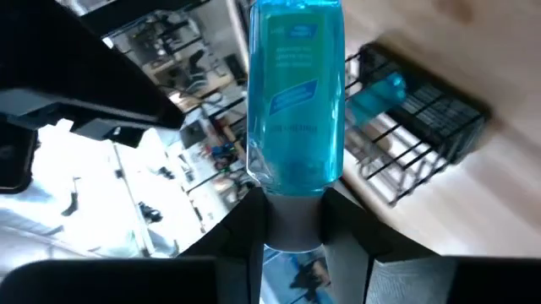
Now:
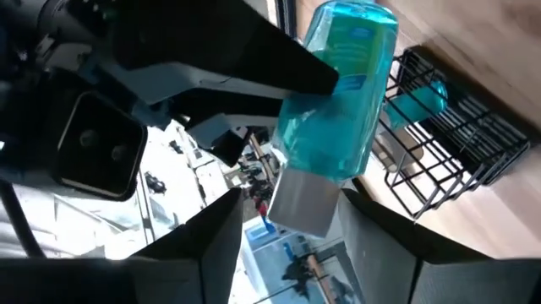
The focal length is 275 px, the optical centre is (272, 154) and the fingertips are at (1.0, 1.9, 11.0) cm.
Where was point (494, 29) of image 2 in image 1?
[432, 20]
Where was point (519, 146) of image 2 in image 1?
[474, 123]
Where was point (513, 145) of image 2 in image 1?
[468, 122]
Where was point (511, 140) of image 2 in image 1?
[467, 118]
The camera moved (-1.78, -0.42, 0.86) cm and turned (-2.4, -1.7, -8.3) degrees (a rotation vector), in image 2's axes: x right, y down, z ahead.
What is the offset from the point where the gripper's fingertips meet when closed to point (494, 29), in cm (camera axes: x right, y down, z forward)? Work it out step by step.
Match in image 1: (432, 20)
Lens distortion: small
With the camera's turn undone = (432, 20) rotated by (2.4, 1.7, 8.3) degrees = (466, 29)
Shift in x = 466 - 494 = -28 px
Pixels from centre = 466 - 272 = 194 px
Depth = (focal length * move right - pixels from centre * move ahead) / shift = (275 * (-1.78) - 194 * 0.86) / (-28) = (-489.5 - 166.84) / (-28) = -656.34 / (-28) = 23.4 cm
Right of the camera ≈ 19.2 cm
Down from the camera ≈ -10.9 cm
Offset = (right, down, depth) - fingertips = (19.2, -10.9, 23.4) - (1.0, 1.9, 11.0) = (18.2, -12.8, 12.4) cm
Between the fingers? no
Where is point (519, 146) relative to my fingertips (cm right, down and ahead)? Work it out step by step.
Match in image 1: (474, 123)
Lens distortion: small
With the camera's turn undone = (474, 123) rotated by (2.4, 1.7, 8.3) degrees = (491, 141)
Shift in x = 491 - 519 = -28 px
Pixels from centre = 491 - 272 = 219 px
Depth = (focal length * move right - pixels from centre * move ahead) / shift = (275 * (-1.78) - 219 * 0.86) / (-28) = (-489.5 - 188.34) / (-28) = -677.84 / (-28) = 24.2 cm
Right of the camera ≈ 22.1 cm
Down from the camera ≈ -0.7 cm
Offset = (right, down, depth) - fingertips = (22.1, -0.7, 24.2) - (1.0, 1.9, 11.0) = (21.1, -2.6, 13.2) cm
Between the fingers? no
